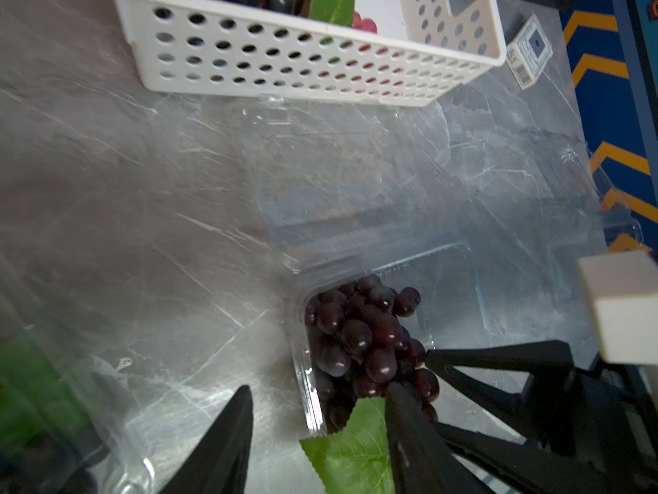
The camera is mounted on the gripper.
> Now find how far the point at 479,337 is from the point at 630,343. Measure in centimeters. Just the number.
23.0
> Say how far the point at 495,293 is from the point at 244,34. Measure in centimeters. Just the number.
34.6
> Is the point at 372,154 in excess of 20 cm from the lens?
yes
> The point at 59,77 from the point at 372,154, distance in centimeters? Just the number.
23.1
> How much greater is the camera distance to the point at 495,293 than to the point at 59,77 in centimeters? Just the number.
17.4
